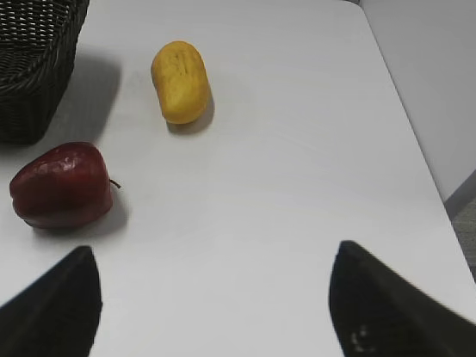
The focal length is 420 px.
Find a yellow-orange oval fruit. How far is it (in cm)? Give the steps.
Position in the image: (179, 82)
Endpoints: (170, 43), (194, 128)
Size in pixels = sqrt((194 - 170)**2 + (128 - 43)**2) = 88 px
True size ~ 10.1 cm
Distance from the camera = focal length * true size / size in pixels = 420 * 10.1 / 88 = 48.2 cm
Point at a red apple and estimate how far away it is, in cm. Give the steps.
Position in the image: (61, 184)
Endpoints: (15, 212), (106, 170)
Size in pixels = sqrt((106 - 15)**2 + (212 - 170)**2) = 100 px
True size ~ 8.0 cm
Distance from the camera = focal length * true size / size in pixels = 420 * 8.0 / 100 = 33.6 cm
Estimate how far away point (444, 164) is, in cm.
44.2
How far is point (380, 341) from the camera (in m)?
0.09
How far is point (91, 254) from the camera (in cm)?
11.4
